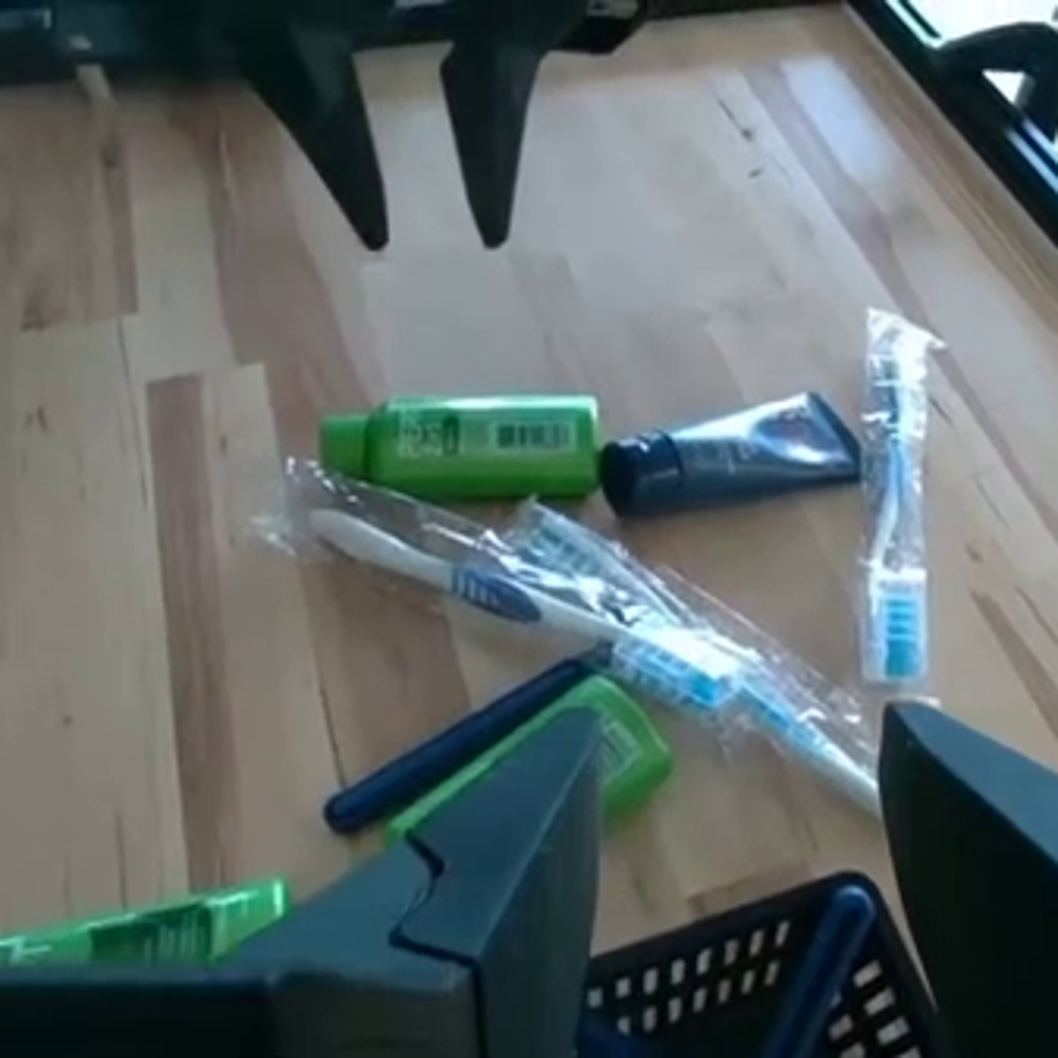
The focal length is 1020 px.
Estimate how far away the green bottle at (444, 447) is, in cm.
35.5
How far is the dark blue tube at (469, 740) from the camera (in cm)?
29.4
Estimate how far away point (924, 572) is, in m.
0.342
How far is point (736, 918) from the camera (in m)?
0.236
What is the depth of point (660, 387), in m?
0.404
